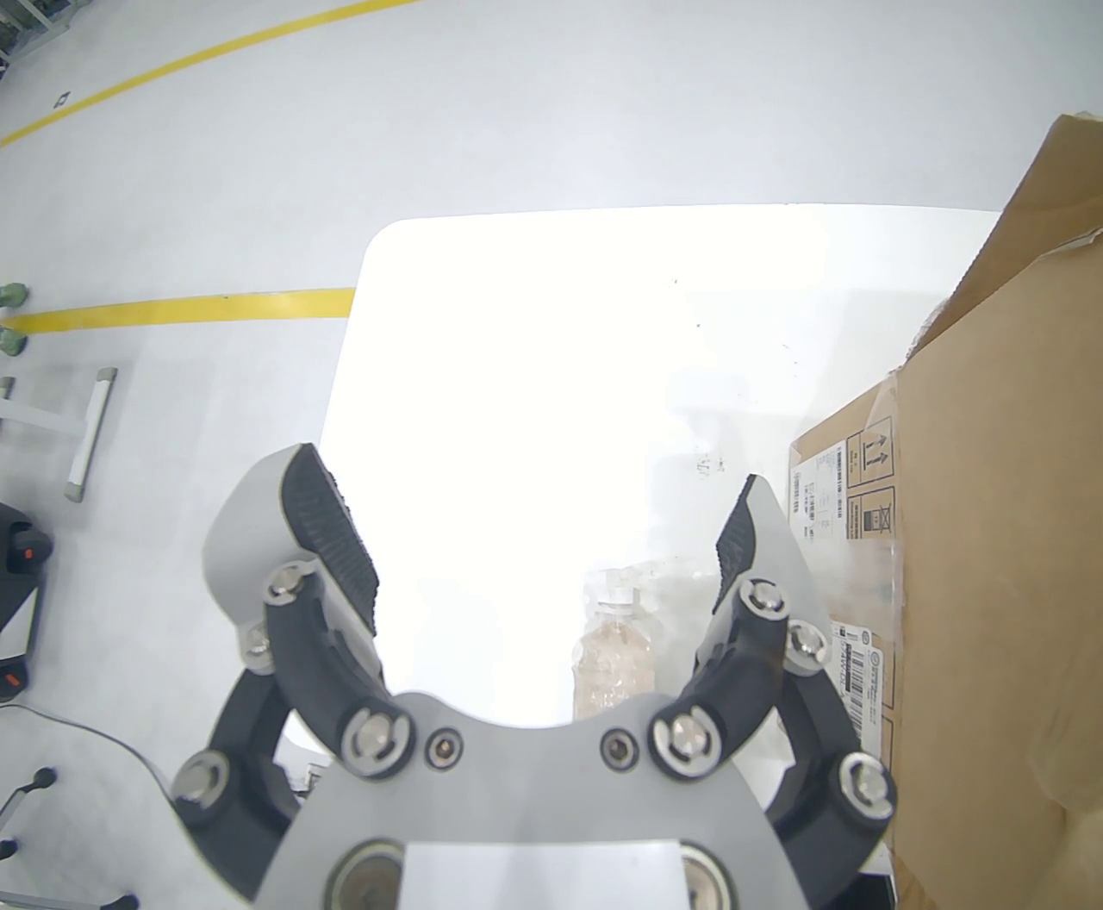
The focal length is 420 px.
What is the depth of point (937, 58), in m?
1.123
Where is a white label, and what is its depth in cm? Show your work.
Position in the image: (817, 494)
Edges: (816, 455), (817, 538)
Apparent span = √((817 - 816)² + (538 - 455)²) = 83 px
True span ≈ 5.6 cm
Depth = focal length × true span / apparent span = 420 × 5.6 / 83 = 28.3 cm
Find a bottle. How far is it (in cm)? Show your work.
Position in the image: (614, 662)
Edges: (576, 653), (651, 653)
Apparent span = 651 - 576 = 75 px
True span ≈ 6.0 cm
Depth = focal length × true span / apparent span = 420 × 6.0 / 75 = 33.6 cm
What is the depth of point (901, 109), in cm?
110.2
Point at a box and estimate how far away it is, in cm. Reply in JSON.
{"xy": [982, 497], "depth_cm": 13.6}
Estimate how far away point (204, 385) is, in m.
1.301
